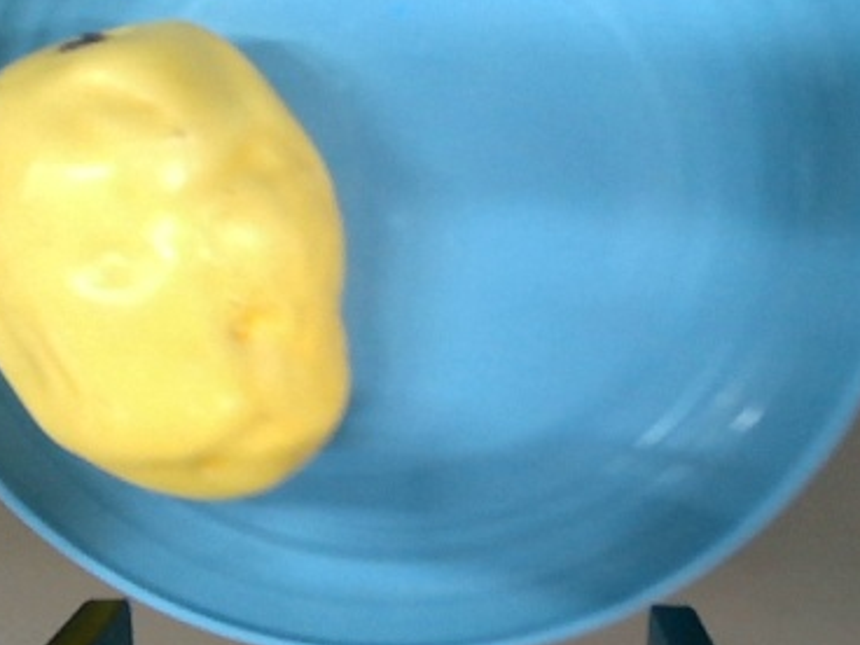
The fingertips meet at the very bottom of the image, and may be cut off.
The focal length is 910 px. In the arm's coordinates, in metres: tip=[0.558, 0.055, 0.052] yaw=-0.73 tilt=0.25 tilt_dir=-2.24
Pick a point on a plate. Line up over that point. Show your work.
Plate: at (828, 321)
Where the gripper would land: (406, 476)
Offset right in the picture ~ 0.089 m
Offset up in the picture ~ 0.041 m
Picture right, in the arm's axes = (cos(yaw), sin(yaw)) = (cos(-0.73), sin(-0.73)) = (0.745, -0.667)
Picture up, in the arm's axes = (-sin(yaw), cos(yaw)) = (0.667, 0.745)
Move = offset right * picture right + offset up * picture up = 0.089 * (0.745, -0.667) + 0.041 * (0.667, 0.745) = (0.094, -0.029) m
New position = tip + move = (0.558, 0.055) + (0.094, -0.029) = (0.652, 0.026) m
Length of the move = sqrt(0.094**2 + (-0.029)**2) = 0.098 m
Lined up already (within 0.02 m)? 0.098 >= 0.02, so no
